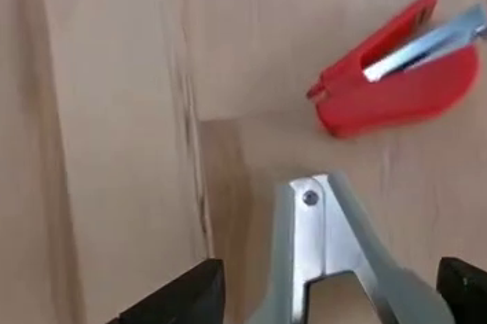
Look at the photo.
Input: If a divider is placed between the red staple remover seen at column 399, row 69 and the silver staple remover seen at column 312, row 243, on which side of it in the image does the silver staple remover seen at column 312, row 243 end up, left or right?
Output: left
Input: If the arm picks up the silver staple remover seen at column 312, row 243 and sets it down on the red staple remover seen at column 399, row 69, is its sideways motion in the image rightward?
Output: yes
